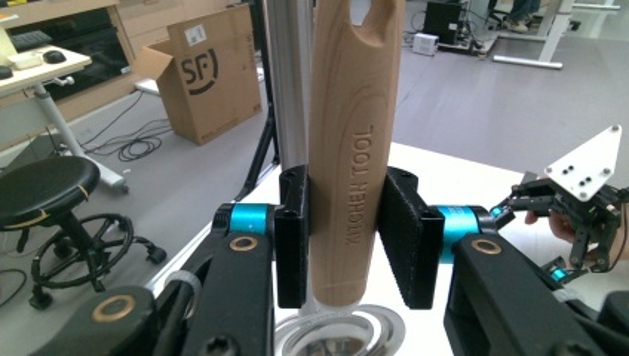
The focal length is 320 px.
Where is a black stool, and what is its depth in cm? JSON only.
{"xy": [46, 184], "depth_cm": 94.8}
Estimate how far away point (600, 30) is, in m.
3.375
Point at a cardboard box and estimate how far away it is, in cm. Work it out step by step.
Location: (211, 70)
Opposite edges: (182, 23), (240, 121)
Size in the image = √((240 - 182)² + (121 - 23)²) = 114 px
Real size ≈ 65.4 cm
Depth = focal length · real size / size in the image = 320 · 65.4 / 114 = 183.6 cm
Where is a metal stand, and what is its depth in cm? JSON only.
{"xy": [288, 82], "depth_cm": 14.6}
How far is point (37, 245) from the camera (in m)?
1.309
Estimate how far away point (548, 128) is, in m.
1.877
